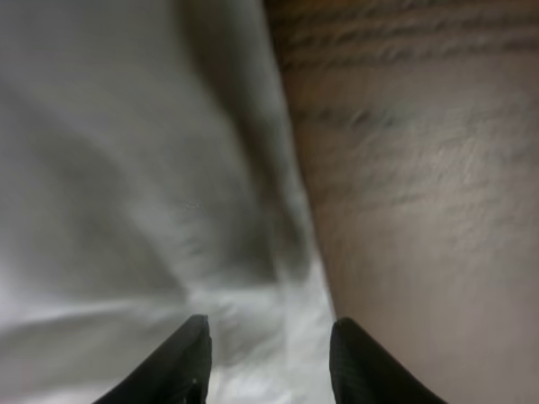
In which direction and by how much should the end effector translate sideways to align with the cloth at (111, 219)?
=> 0.041 m left.
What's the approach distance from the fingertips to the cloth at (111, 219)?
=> Roughly 0.012 m.
